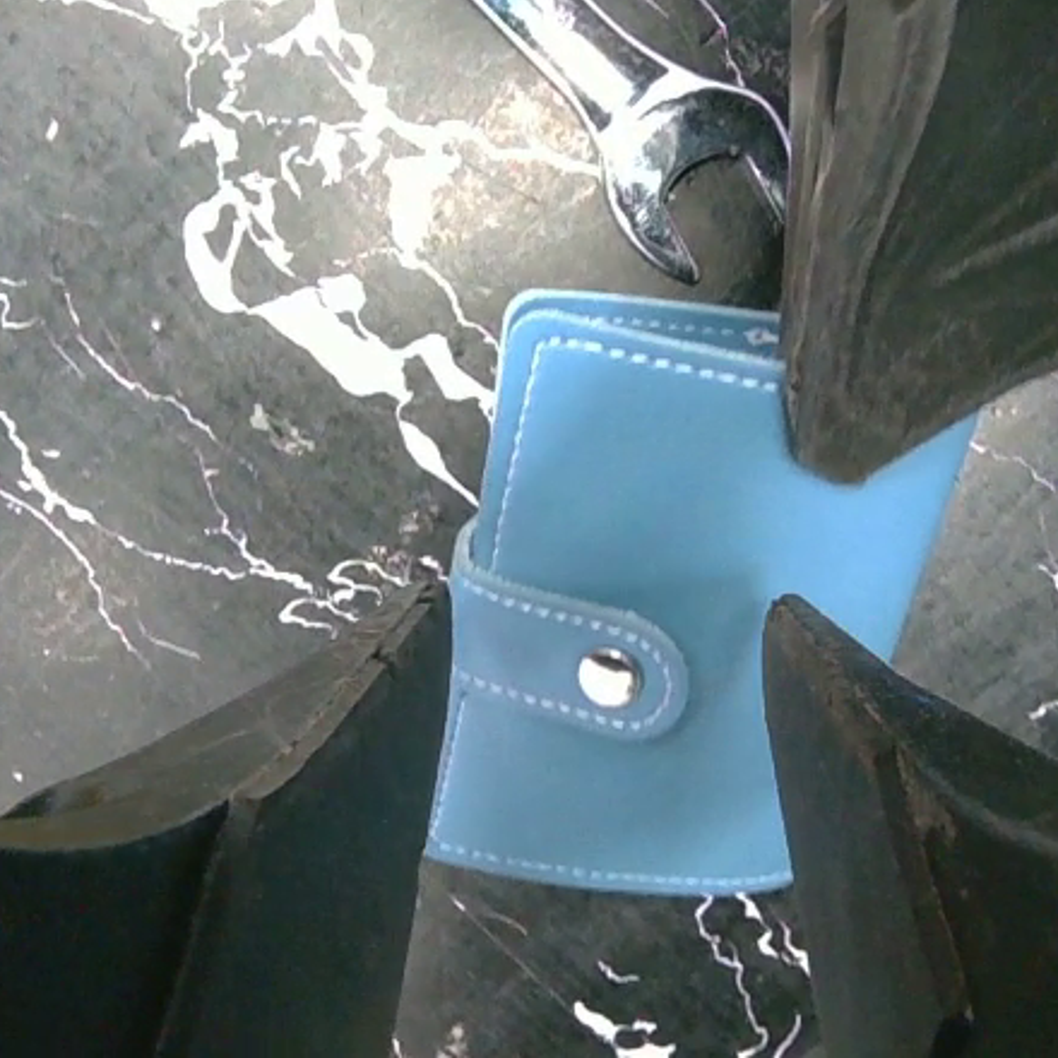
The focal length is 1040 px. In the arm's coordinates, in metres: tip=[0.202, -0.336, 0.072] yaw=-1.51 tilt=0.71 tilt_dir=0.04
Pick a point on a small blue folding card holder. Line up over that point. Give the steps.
Small blue folding card holder: pixel (655, 522)
Going straight down, the gripper lands at: (601, 601)
Offset right in the picture ~ 0.008 m
Offset up in the picture ~ 0.012 m
Picture right, in the arm's axes = (cos(yaw), sin(yaw)) = (cos(-1.51), sin(-1.51)) = (0.061, -0.998)
Picture up, in the arm's axes = (-sin(yaw), cos(yaw)) = (0.998, 0.061)
Move = offset right * picture right + offset up * picture up = 0.008 * (0.061, -0.998) + 0.012 * (0.998, 0.061) = (0.012, -0.007) m
Target = tip + move = (0.202, -0.336) + (0.012, -0.007) = (0.214, -0.343) m
Distance to move = sqrt(0.012**2 + (-0.007)**2) = 0.014 m
Lined up before the move (within 0.02 m)? 0.014 < 0.02, so yes
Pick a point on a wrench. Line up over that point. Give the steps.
Wrench: pixel (669, 119)
Going straight down, the gripper lands at: (601, 601)
Offset right in the picture ~ 0.013 m
Offset up in the picture ~ 0.077 m
Picture right, in the arm's axes = (cos(yaw), sin(yaw)) = (cos(-1.51), sin(-1.51)) = (0.061, -0.998)
Picture up, in the arm's axes = (-sin(yaw), cos(yaw)) = (0.998, 0.061)
Move = offset right * picture right + offset up * picture up = 0.013 * (0.061, -0.998) + 0.077 * (0.998, 0.061) = (0.078, -0.008) m
Target = tip + move = (0.202, -0.336) + (0.078, -0.008) = (0.280, -0.344) m
Distance to move = sqrt(0.078**2 + (-0.008)**2) = 0.078 m
Lined up before the move (within 0.02 m)? 0.078 >= 0.02, so no
